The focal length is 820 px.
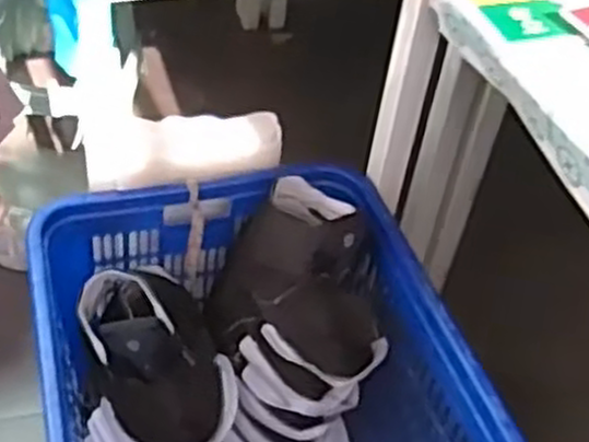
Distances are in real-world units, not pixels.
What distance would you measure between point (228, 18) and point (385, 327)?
1258 mm

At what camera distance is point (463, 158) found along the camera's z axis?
1.384 m

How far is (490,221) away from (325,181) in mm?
532

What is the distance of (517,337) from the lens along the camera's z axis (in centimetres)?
162.4

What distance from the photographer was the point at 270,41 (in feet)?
7.291

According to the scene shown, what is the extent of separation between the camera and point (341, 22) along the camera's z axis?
2202mm

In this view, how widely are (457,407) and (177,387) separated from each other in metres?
0.348

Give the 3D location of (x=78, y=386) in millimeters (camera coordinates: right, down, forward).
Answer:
(-328, 248, 1229)

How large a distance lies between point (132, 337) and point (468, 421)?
0.413 m

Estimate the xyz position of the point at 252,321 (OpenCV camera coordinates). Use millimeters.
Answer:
(-66, 139, 1200)

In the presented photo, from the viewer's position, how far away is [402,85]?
1.111 m

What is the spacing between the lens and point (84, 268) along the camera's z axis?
119.5cm

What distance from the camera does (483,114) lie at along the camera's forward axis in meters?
1.323

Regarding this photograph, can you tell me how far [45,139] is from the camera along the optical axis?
1.815 meters

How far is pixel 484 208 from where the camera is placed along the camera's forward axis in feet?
5.487

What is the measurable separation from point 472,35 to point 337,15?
132.8 centimetres

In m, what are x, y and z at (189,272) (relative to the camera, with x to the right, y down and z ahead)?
(-0.168, 0.080, 1.290)
